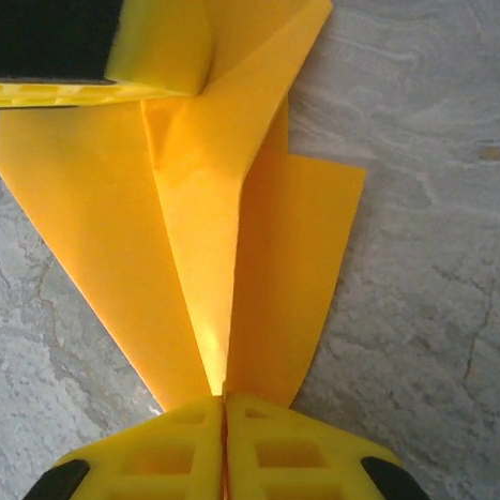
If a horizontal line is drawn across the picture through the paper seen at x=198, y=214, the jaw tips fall below it.
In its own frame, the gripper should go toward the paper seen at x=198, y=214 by 7 mm left and 37 mm up.
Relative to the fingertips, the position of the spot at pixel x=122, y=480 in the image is lower.
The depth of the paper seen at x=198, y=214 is 104 mm.
